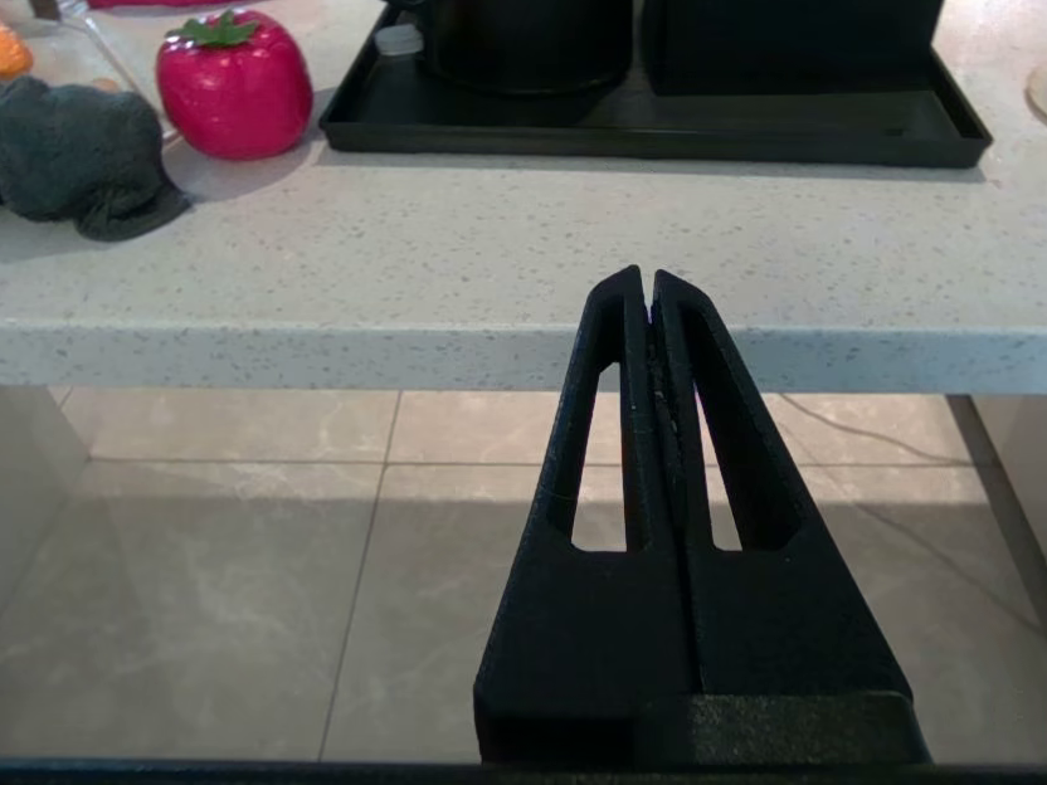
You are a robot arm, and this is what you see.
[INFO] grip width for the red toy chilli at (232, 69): 3 in
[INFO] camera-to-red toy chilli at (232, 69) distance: 15 in
